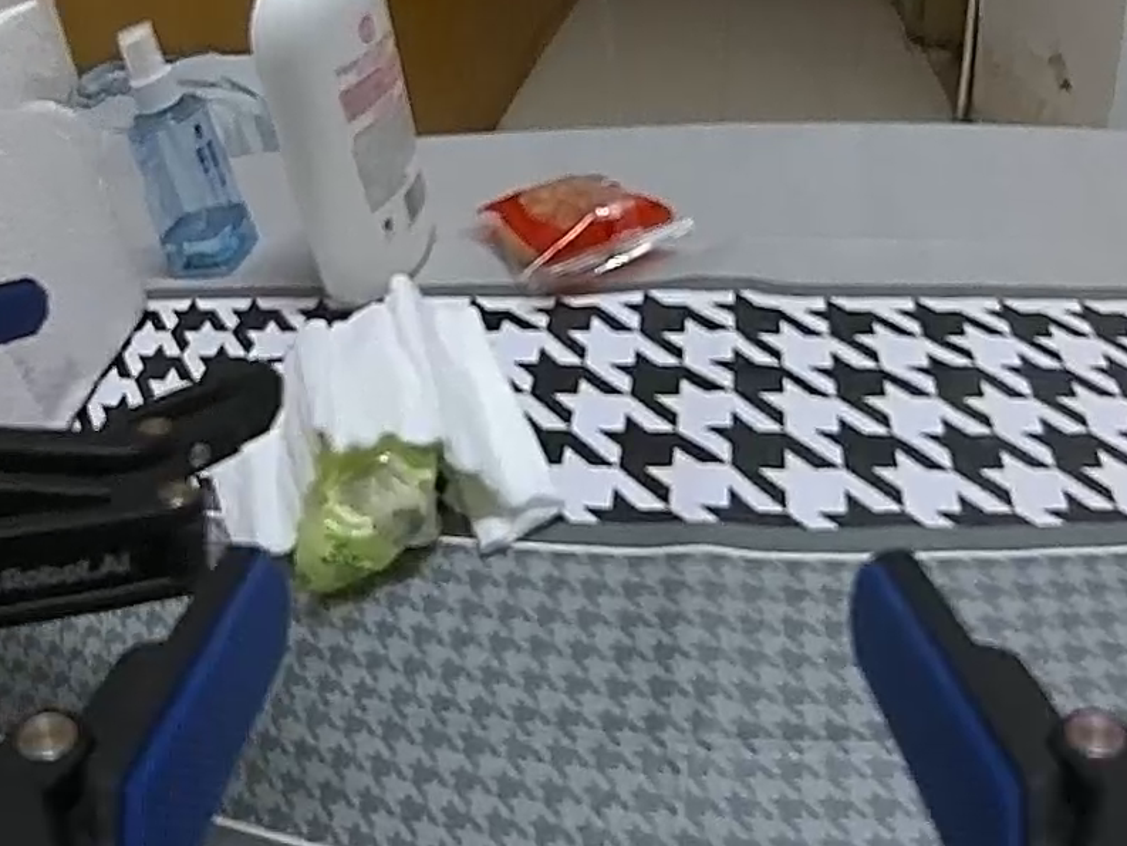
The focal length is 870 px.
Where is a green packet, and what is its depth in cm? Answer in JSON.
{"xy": [371, 504], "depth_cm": 23.6}
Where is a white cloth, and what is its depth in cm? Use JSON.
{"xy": [411, 368], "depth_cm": 27.5}
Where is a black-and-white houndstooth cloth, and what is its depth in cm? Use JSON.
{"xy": [759, 408], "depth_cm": 28.5}
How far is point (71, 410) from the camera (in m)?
0.323
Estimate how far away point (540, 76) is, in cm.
263.1
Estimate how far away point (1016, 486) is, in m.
0.240
